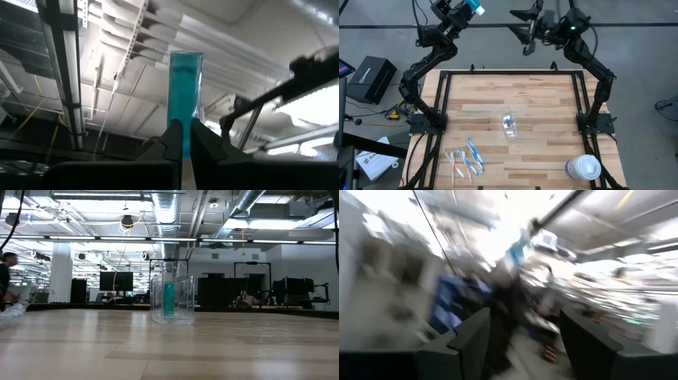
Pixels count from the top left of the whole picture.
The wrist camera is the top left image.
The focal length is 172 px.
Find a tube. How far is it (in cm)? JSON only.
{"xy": [184, 90], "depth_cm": 10.1}
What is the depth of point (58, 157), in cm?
425.9
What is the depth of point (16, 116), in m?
4.269
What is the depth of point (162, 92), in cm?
322.3
